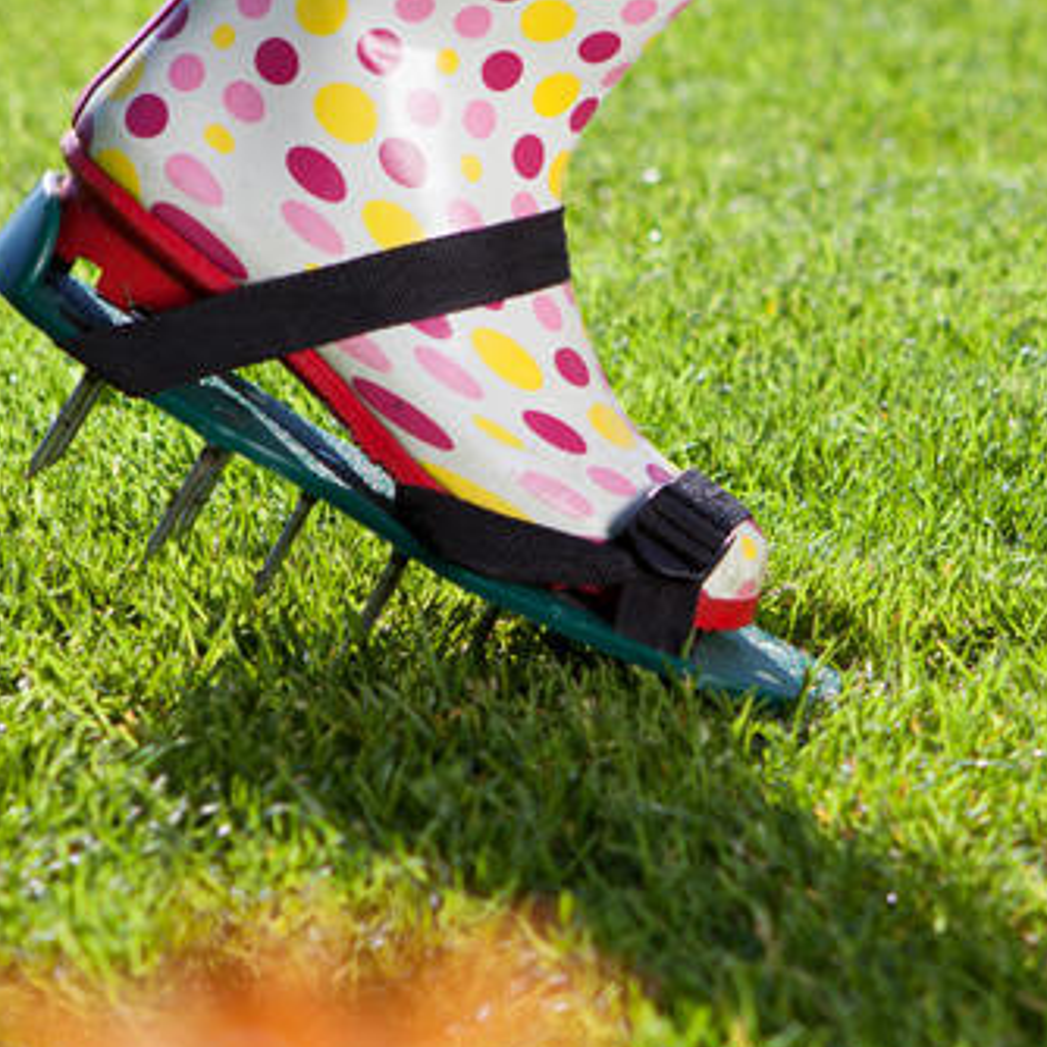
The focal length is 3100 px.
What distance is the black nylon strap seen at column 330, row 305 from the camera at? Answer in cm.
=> About 93.8 cm.
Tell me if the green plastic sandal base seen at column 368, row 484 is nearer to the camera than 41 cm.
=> Nope.
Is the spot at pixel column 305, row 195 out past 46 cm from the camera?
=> Yep.
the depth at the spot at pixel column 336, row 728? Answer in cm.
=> About 95.5 cm.
